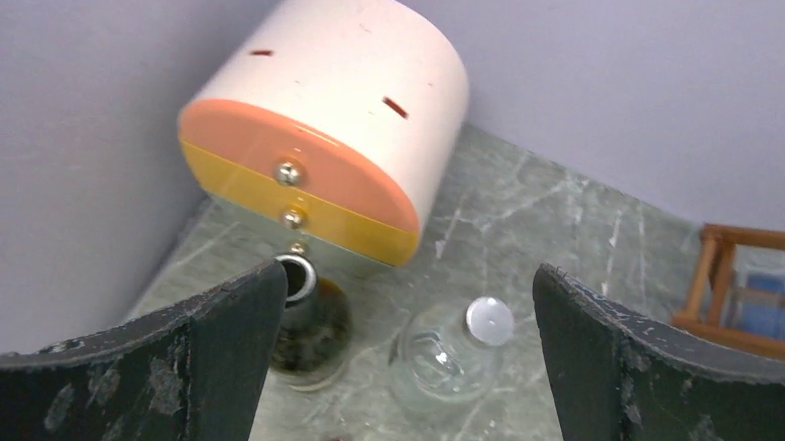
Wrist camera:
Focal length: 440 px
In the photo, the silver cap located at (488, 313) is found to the right of the gripper.
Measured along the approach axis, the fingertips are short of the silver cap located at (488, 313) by 0.053 m.
